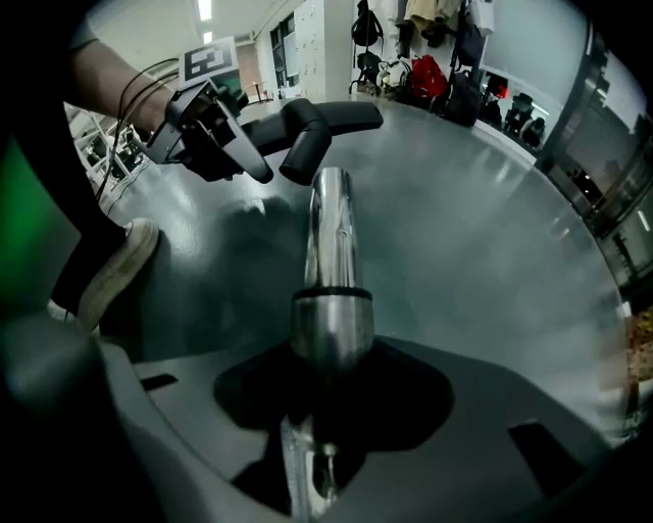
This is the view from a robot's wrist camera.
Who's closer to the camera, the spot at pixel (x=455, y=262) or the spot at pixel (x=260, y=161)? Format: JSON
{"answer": "spot at pixel (x=260, y=161)"}
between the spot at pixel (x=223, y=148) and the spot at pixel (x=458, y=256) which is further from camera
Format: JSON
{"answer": "spot at pixel (x=458, y=256)"}
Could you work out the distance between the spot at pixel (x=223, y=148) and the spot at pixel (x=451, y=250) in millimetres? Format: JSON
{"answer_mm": 315}
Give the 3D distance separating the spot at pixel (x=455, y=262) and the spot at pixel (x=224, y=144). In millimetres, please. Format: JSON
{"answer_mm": 321}
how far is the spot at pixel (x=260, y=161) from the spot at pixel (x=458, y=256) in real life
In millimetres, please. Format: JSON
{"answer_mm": 291}
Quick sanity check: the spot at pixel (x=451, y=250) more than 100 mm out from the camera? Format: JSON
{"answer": true}
